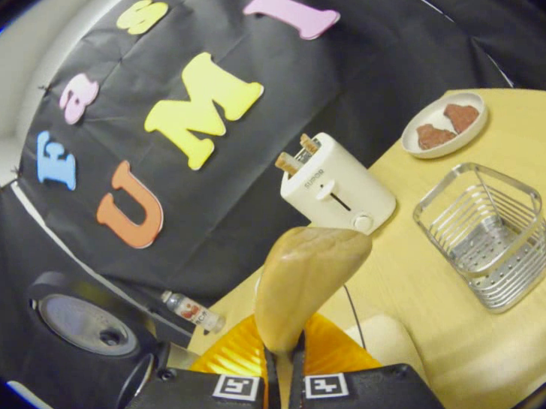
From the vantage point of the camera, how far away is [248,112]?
66.9cm

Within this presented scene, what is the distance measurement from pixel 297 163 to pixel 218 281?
65.8 cm

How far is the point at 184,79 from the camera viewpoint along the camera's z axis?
66.0 cm

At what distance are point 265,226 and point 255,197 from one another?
0.109 m

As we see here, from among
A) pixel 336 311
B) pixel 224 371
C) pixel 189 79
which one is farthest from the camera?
pixel 189 79

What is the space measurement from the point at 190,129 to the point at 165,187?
24.1cm

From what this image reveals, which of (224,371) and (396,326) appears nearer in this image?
(224,371)

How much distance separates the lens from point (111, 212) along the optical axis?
2.694 ft

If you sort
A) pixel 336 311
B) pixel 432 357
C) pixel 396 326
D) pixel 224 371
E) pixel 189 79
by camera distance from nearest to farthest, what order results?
pixel 224 371, pixel 432 357, pixel 396 326, pixel 336 311, pixel 189 79

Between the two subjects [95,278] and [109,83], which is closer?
[109,83]

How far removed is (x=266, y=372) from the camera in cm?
7.1

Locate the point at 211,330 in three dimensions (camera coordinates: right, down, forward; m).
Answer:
(-0.174, 0.395, 0.569)

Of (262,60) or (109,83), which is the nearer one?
(262,60)

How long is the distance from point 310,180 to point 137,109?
2.436 ft

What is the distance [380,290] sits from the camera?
286 millimetres

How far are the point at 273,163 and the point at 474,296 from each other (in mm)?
625

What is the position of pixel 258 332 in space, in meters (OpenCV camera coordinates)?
(-0.007, 0.067, 0.097)

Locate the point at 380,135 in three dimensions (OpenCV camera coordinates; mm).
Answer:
(309, -231, 625)

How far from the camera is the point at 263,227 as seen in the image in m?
0.769

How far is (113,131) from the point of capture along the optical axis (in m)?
0.732

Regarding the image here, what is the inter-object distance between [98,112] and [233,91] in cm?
58.5

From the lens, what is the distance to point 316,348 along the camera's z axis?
0.293 ft

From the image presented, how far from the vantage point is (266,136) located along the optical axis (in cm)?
68.2
